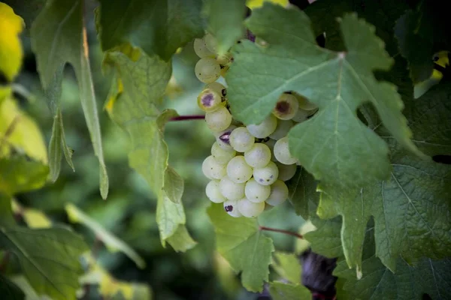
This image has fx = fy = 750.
The image puts the grape leaf at pixel (148, 135) at a depth of 453 mm.
The camera sees the grape stem at pixel (281, 232) at a depth of 505 mm.
Along the camera's viewing axis, the grape bunch is 406 mm out.
Relative to the camera, the single grape at pixel (263, 127) sits at a depth of 393 mm.
The point at (328, 171) and the grape stem at pixel (281, 232) are 160 mm apart.
